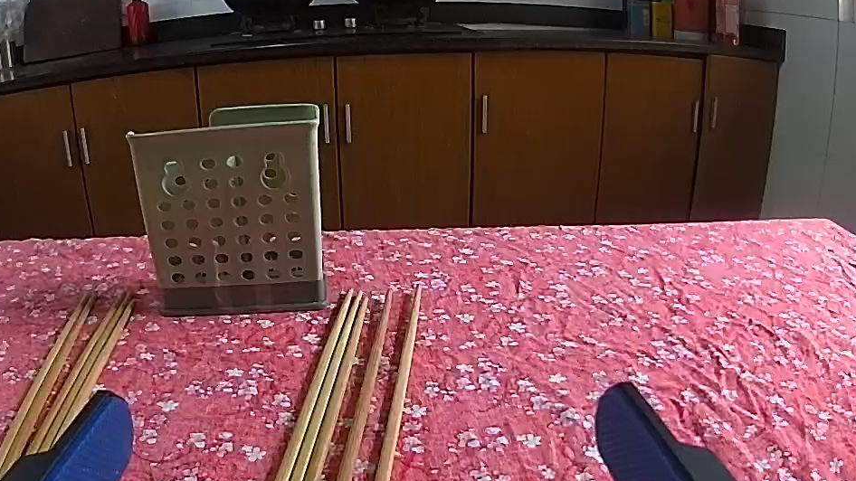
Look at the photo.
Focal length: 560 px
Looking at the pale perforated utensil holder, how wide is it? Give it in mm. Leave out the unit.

128

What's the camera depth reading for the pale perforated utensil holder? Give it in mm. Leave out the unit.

377

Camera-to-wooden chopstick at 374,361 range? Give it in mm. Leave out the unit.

347

